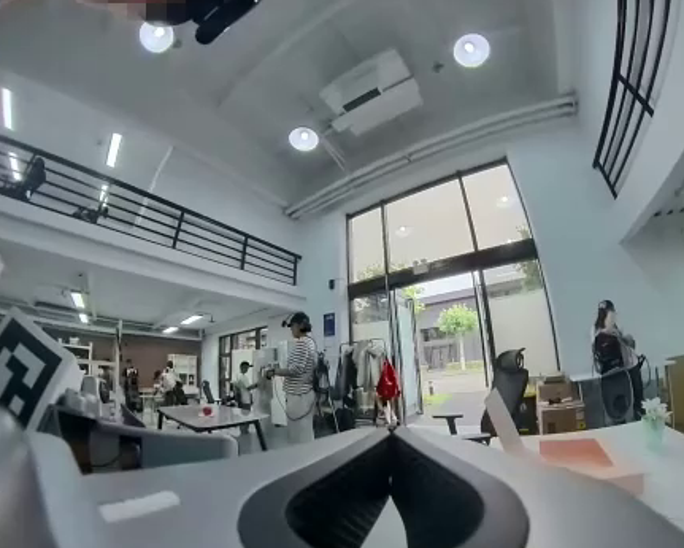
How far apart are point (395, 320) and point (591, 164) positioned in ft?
12.78

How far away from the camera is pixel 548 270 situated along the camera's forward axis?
238.5cm

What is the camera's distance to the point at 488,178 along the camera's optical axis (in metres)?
3.49

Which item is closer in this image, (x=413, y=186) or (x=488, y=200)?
(x=488, y=200)

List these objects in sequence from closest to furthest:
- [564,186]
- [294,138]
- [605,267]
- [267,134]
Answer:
[605,267] → [564,186] → [294,138] → [267,134]

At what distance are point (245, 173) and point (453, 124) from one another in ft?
12.99

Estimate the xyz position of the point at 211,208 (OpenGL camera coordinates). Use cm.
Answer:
(-232.1, 117.9, -416.5)

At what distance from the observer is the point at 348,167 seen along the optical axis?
15.863 feet

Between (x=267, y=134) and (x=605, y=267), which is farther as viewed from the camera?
(x=267, y=134)

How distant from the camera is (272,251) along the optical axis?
193.49 inches

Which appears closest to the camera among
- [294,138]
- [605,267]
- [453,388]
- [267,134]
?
[605,267]

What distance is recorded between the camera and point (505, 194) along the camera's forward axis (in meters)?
3.21

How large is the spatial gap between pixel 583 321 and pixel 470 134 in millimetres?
3265

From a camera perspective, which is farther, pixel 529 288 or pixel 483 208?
pixel 483 208

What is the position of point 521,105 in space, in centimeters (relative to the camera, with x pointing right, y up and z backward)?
(258.8, 277.8, -274.4)

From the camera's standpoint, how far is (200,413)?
5.483 feet

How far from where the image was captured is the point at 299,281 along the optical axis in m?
5.21

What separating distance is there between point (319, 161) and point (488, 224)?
12.179 feet

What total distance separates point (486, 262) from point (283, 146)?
14.738 feet

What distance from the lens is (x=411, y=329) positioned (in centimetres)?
408.3

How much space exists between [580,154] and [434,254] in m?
2.80

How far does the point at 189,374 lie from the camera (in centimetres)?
672.8

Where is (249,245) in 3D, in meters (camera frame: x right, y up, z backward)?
(-1.725, 0.551, -4.529)
